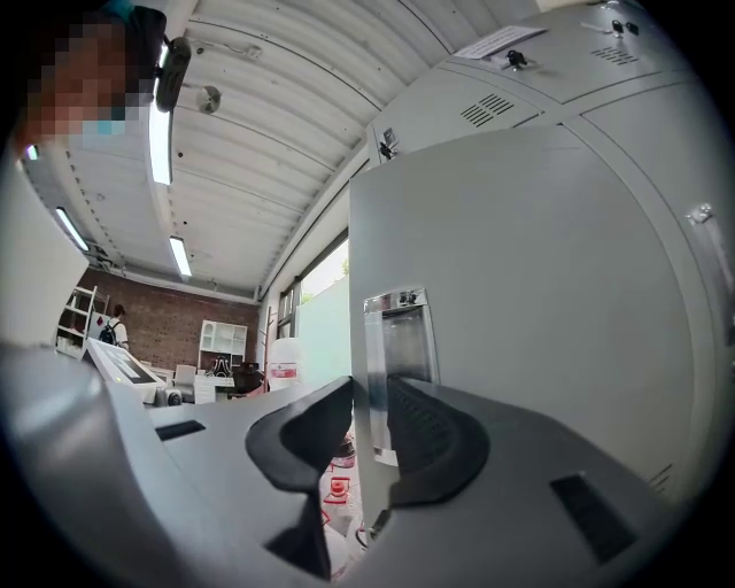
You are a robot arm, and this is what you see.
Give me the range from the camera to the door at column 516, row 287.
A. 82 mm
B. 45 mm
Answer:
A.
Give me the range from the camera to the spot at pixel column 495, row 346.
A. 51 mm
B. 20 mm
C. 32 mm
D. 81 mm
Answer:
D.
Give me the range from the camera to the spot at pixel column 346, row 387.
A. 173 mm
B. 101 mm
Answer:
B.
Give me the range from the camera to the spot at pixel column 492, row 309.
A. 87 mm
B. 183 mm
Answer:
A.
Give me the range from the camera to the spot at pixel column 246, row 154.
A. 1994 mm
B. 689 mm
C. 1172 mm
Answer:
C.
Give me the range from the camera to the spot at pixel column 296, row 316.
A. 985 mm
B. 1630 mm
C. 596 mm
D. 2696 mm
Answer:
D.
